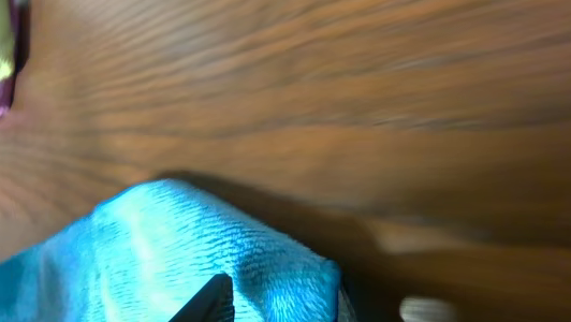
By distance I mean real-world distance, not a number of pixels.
est. distance the point at (144, 161) to the point at (103, 233): 1.6 inches
the point at (569, 72) distance from viewpoint: 2.8 inches
the point at (100, 201) vs the point at (103, 233) closest: The point at (103, 233)
farther item, the point at (480, 135) vs the point at (203, 53): The point at (203, 53)
the point at (144, 161) z-depth: 6.7 inches
distance the point at (100, 201) to the point at (203, 53): 4.3 inches
